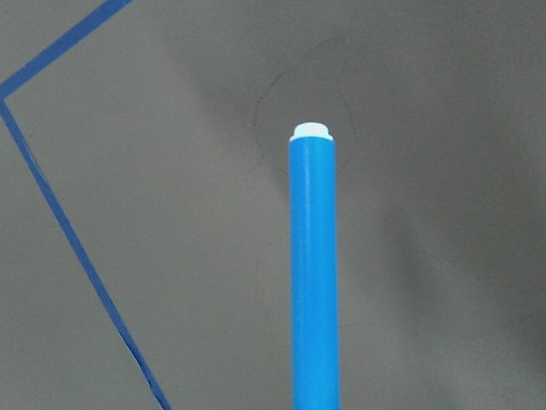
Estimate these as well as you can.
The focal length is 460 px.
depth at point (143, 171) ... 32.1 cm
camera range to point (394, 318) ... 29.3 cm
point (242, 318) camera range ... 32.8 cm
